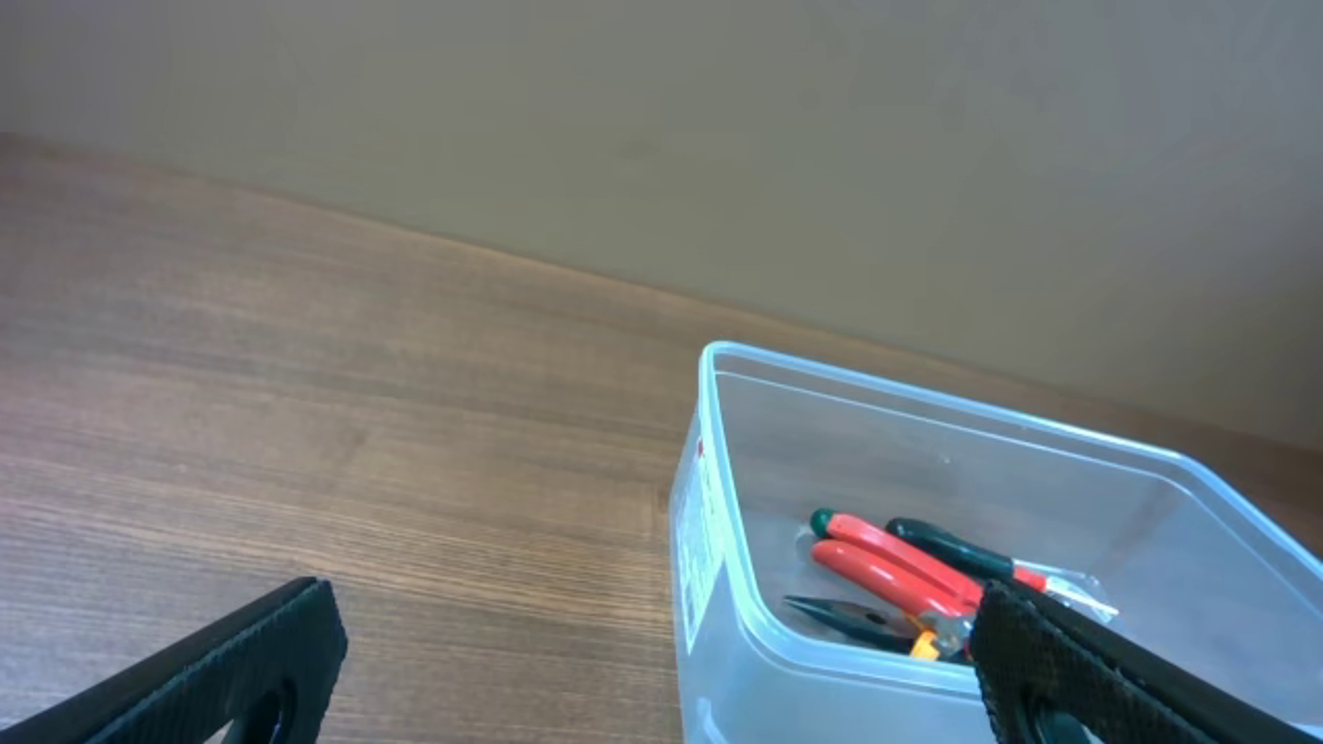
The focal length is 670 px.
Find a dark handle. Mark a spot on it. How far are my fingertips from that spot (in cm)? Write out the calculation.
Where the fingertips would meet: pixel (656, 611), depth ≈ 9.5 cm
Dark handle: pixel (972, 559), depth ≈ 37.0 cm
Forward = object depth - fingertip depth = 37.0 - 9.5 = 27.5 cm
Right of the fingertips ≈ 17.2 cm
Down from the fingertips ≈ 6.9 cm
Total distance = sqrt(forward^2 + right^2 + down^2) = sqrt(27.5^2 + 17.2^2 + 6.9^2) = 33.2 cm
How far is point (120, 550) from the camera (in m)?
0.261
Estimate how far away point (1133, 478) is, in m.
0.389
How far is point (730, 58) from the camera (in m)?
0.526
